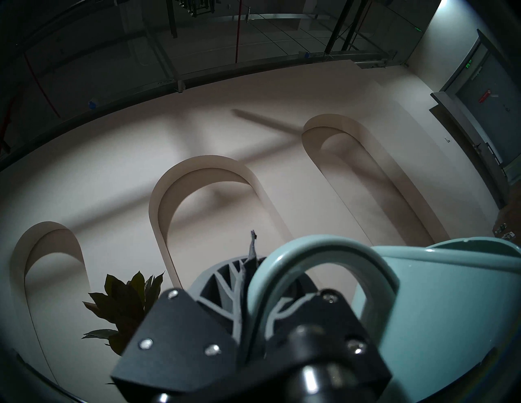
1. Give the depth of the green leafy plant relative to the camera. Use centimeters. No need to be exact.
77
